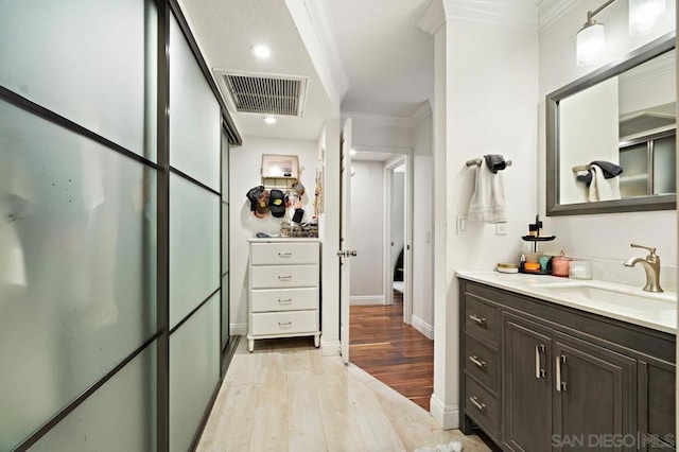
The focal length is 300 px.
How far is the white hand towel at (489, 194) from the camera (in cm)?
167.5
